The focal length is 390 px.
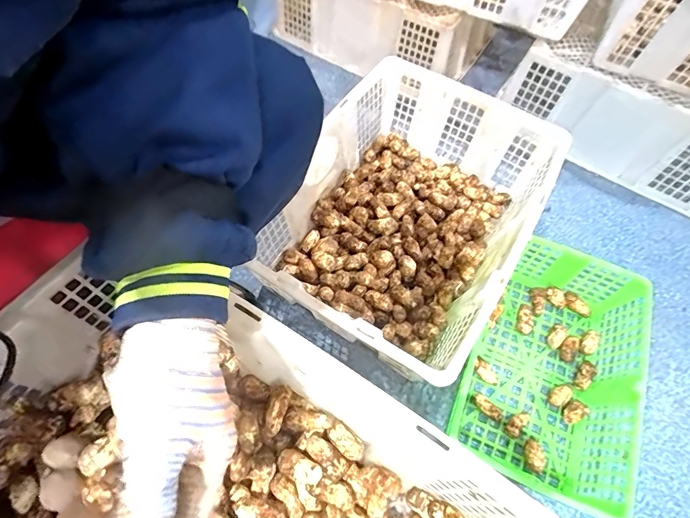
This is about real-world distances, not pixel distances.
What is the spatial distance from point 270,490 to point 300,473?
1.51 inches

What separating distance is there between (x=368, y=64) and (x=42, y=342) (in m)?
0.80

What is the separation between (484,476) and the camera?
268 mm

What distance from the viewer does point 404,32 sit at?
2.585ft

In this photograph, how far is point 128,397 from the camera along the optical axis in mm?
201

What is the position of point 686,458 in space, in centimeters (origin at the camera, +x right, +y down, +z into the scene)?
(48.2, 28.1, 55.3)

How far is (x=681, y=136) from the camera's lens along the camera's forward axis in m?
0.66

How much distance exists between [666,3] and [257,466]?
0.85 m

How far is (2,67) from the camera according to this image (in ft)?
0.47

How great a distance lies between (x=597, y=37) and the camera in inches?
28.91

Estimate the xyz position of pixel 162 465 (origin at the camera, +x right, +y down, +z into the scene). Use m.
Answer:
(-0.085, 0.097, 0.184)

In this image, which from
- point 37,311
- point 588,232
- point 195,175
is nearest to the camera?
point 195,175

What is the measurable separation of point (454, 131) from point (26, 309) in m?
0.67

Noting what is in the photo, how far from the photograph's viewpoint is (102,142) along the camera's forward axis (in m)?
0.21

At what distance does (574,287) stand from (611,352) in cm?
10.9

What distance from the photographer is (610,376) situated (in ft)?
1.86

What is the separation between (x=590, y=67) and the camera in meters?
0.68

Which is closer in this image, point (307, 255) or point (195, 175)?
point (195, 175)

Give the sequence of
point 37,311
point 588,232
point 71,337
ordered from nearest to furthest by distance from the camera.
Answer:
point 37,311, point 71,337, point 588,232

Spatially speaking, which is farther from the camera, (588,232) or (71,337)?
(588,232)

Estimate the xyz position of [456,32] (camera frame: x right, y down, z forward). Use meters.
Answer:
(0.220, -0.445, 0.770)

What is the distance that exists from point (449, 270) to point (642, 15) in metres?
0.54

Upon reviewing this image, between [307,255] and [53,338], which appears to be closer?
[53,338]
